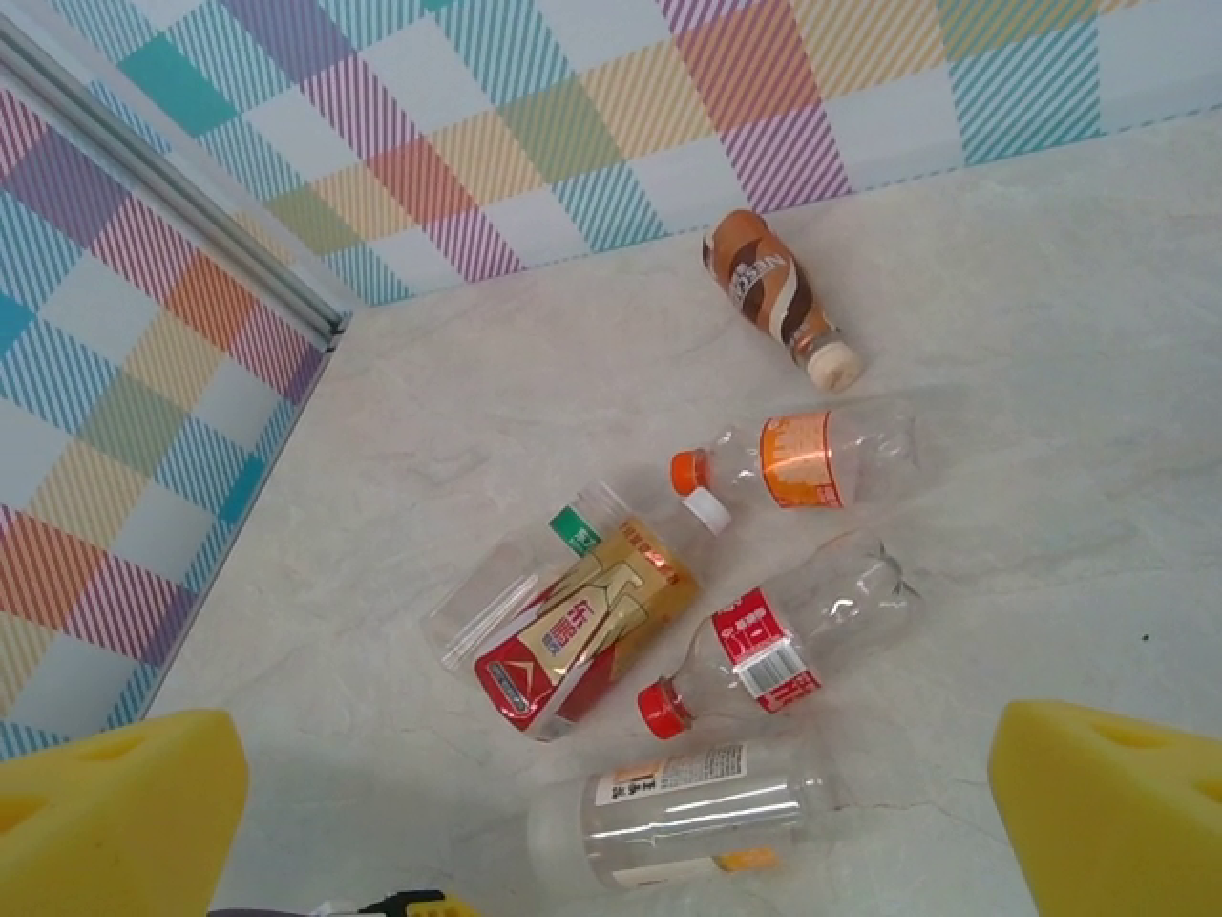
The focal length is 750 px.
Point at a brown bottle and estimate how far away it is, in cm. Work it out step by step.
Position in the image: (774, 297)
Opposite edges: (756, 325), (810, 283)
Span in the image = √((810 − 756)² + (325 − 283)²) = 68 px
Actual span ≈ 4.6 cm
Depth = focal length × actual span ÷ span in the image = 750 × 4.6 ÷ 68 = 50.7 cm
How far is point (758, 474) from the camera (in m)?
0.45
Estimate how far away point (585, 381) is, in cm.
65.0
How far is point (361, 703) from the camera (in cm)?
58.1
